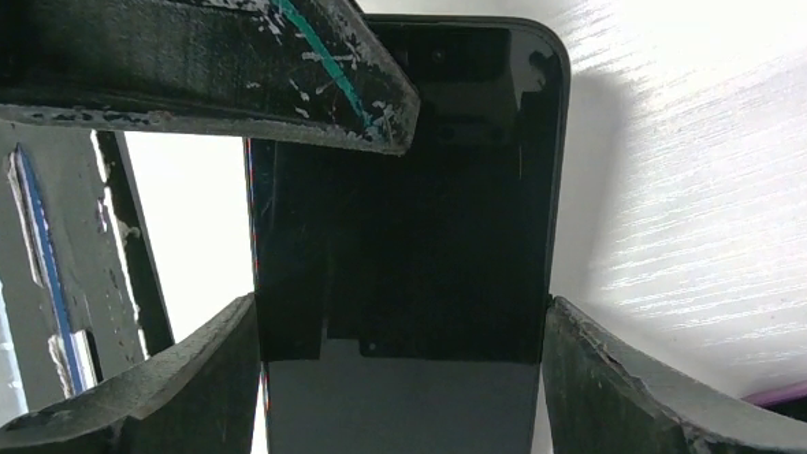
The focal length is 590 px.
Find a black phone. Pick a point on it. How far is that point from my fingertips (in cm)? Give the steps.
Where the fingertips would meet: pixel (405, 309), depth ≈ 15.0 cm
Black phone: pixel (404, 239), depth ≈ 13.5 cm
Ahead = object depth - fingertip depth = 13.5 - 15.0 = -1.5 cm
Right of the fingertips ≈ 0.0 cm
Down from the fingertips ≈ -1.7 cm
Total distance = √(ahead² + right² + down²) = √((-1.5)² + 0.0² + (-1.7)²) = 2.3 cm
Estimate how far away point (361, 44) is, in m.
0.11
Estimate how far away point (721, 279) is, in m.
0.14
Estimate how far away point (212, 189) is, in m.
0.23
